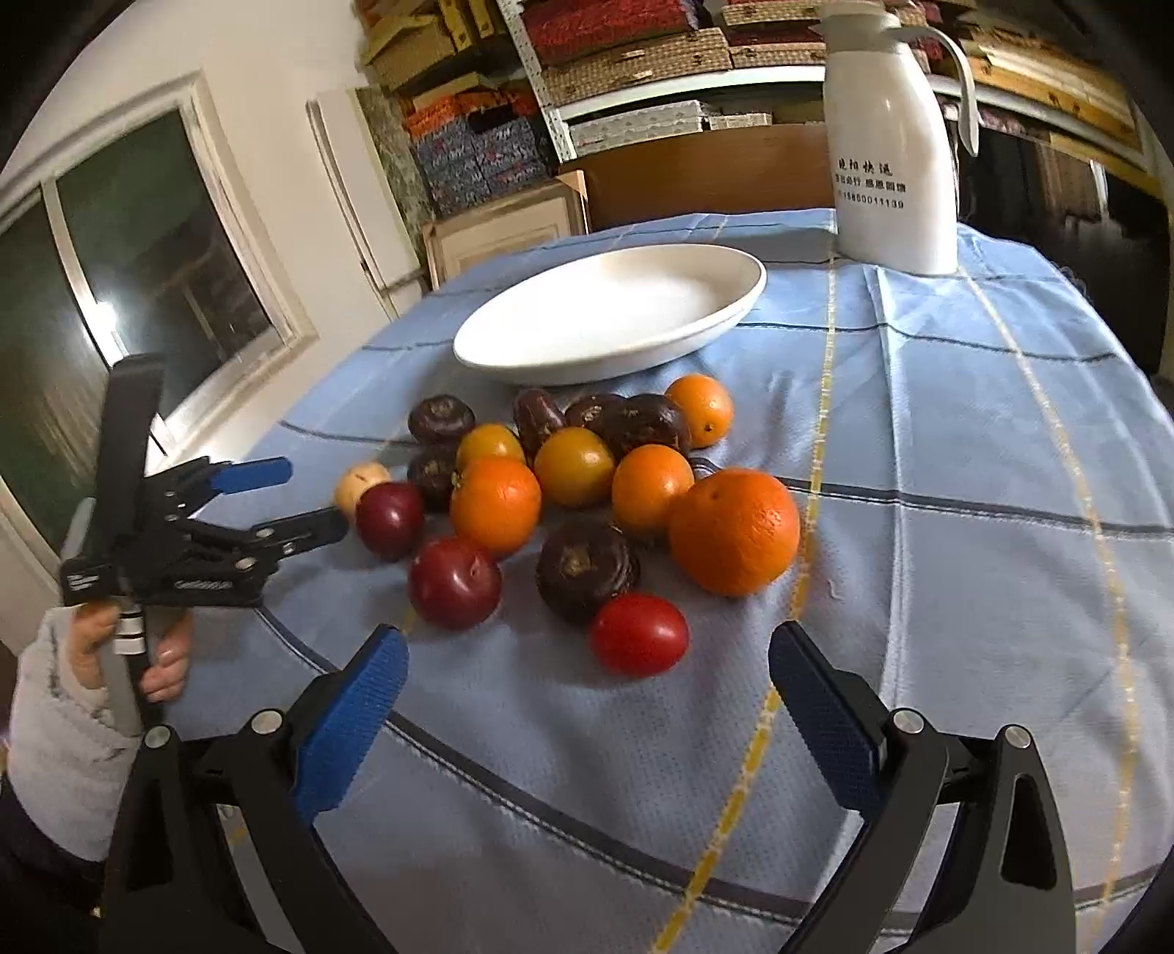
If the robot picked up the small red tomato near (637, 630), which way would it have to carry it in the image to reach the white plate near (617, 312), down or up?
Up.
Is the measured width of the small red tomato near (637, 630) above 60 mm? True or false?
False.
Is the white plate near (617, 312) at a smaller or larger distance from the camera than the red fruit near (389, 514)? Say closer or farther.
Farther.
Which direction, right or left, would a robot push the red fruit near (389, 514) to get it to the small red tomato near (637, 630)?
Right.
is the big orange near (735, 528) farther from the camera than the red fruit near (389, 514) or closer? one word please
Closer.
